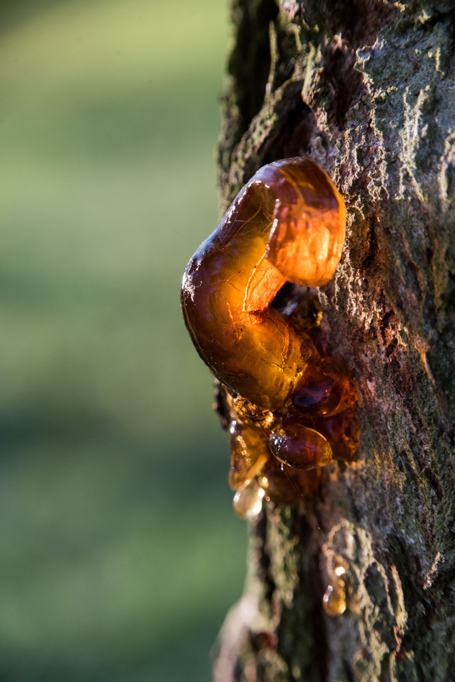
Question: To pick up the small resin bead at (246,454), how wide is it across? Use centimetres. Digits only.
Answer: 0.6

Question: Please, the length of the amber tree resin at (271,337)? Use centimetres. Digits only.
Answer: 4.9

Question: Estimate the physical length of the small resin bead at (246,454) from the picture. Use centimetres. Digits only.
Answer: 1.1

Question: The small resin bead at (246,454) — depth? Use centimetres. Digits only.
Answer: 11.7

